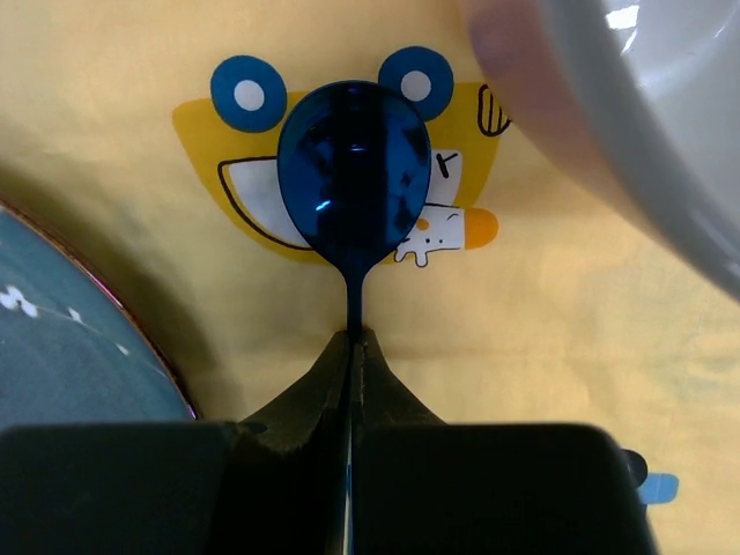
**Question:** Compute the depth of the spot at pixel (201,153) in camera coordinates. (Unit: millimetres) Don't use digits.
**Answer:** one hundred twenty-seven millimetres

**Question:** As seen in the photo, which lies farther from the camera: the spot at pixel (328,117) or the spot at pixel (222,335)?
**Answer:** the spot at pixel (222,335)

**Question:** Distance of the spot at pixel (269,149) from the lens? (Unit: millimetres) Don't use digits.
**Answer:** one hundred twenty-four millimetres

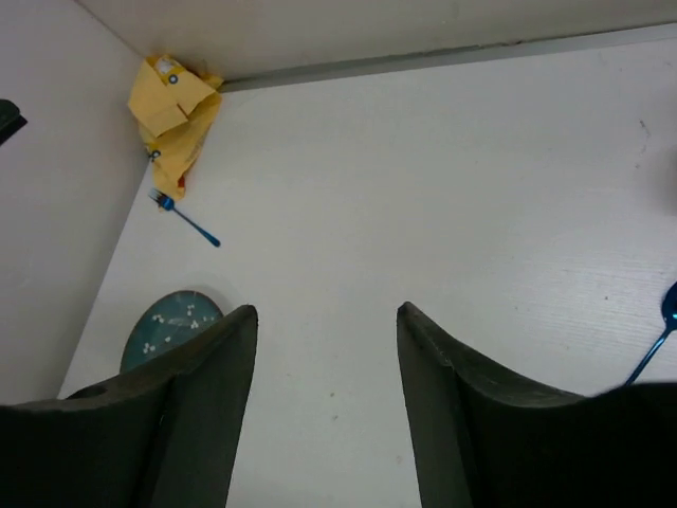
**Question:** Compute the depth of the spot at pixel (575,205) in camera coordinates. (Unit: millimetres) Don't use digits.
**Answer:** four hundred sixty-five millimetres

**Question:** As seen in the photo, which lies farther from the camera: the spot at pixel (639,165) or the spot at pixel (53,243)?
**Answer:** the spot at pixel (53,243)

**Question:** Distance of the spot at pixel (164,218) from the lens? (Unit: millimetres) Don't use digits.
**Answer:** seven hundred sixty-six millimetres

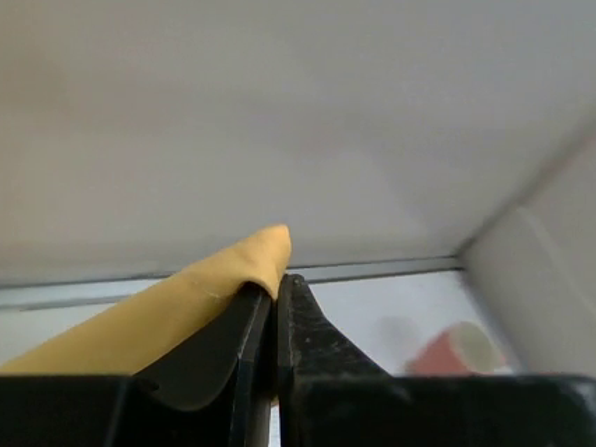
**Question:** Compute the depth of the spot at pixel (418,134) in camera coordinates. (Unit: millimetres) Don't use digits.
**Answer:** six hundred thirty-two millimetres

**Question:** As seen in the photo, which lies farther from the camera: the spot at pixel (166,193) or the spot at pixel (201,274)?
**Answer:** the spot at pixel (166,193)

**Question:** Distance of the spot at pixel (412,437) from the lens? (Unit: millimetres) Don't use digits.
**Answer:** thirty-one millimetres

